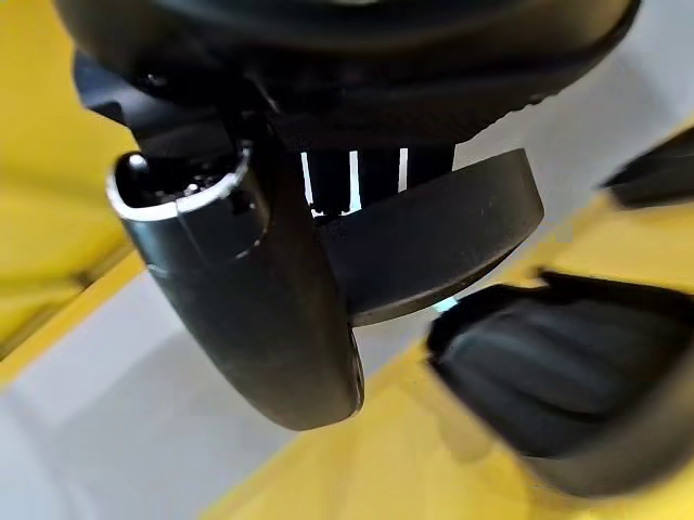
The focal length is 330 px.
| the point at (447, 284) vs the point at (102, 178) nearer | point at (447, 284) |
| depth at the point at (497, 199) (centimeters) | 9.0 |
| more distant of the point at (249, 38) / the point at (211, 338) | point at (211, 338) |
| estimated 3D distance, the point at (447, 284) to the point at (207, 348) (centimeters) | 6.0 |
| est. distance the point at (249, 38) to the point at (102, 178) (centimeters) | 33.7 |
